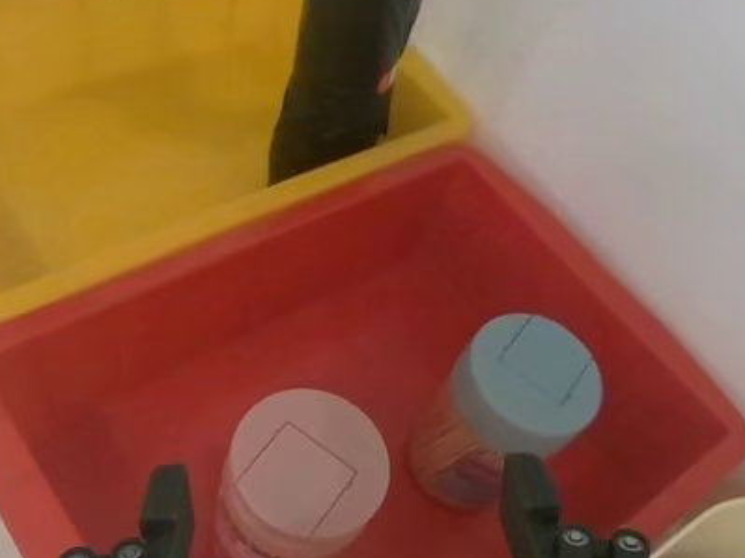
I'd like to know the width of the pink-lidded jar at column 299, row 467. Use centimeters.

Approximately 6.5 cm.

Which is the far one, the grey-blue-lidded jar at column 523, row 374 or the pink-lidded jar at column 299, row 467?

The grey-blue-lidded jar.

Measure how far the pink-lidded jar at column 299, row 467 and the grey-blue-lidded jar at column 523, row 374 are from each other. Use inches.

Approximately 3.4 in.

